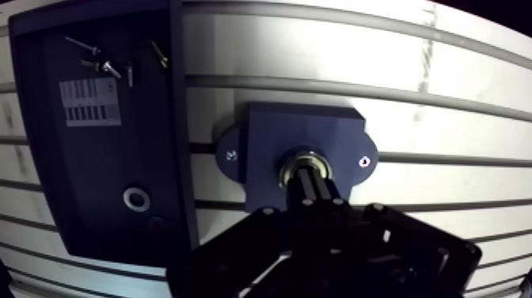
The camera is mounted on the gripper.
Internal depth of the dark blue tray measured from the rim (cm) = 2.6
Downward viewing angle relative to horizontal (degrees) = 65
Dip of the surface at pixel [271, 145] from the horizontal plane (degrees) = 2
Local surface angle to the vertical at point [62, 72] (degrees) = 90
